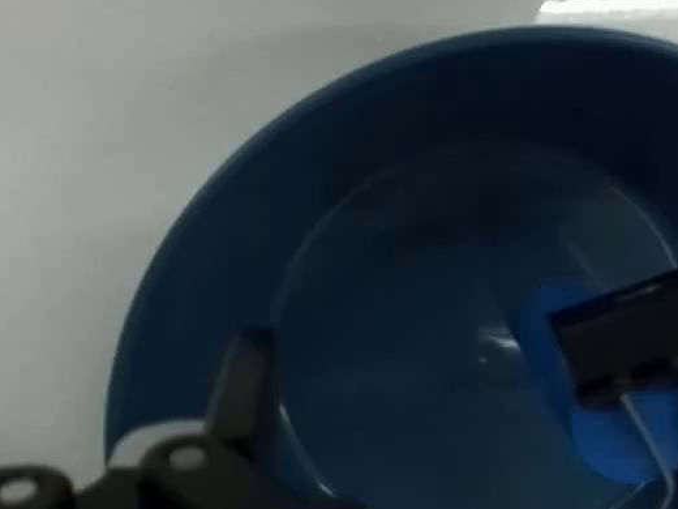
black paper clip visible: 1
viewer distance to the point at (494,102) (cm): 21.6
the point at (334,508) distance from viewpoint (cm): 9.9
